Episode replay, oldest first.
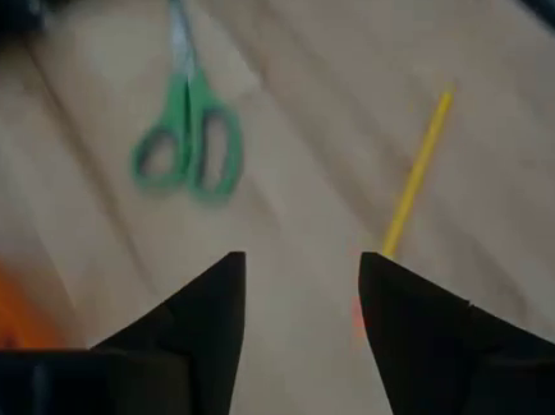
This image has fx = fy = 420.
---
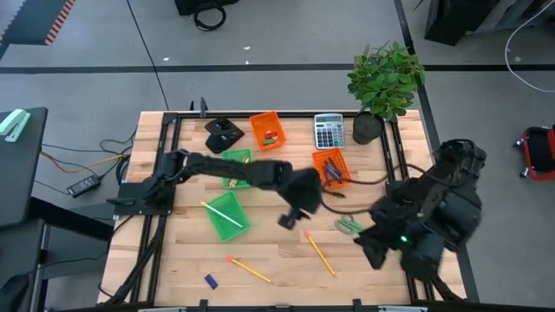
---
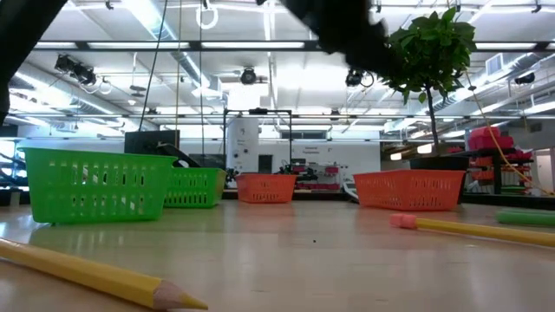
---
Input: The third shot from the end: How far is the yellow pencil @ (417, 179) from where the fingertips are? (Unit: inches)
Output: About 6.9 inches.
